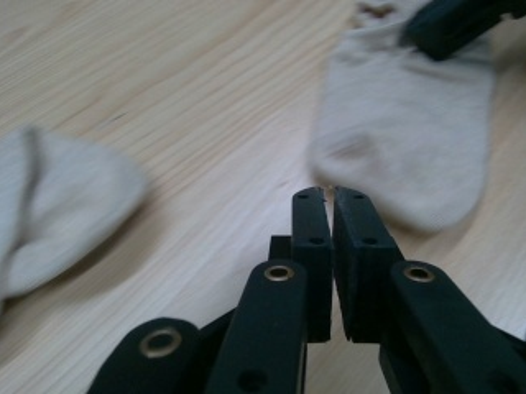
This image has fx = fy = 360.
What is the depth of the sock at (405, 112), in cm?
17.4
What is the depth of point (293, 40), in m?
0.210
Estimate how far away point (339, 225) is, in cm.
9.0
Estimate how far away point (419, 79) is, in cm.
18.4
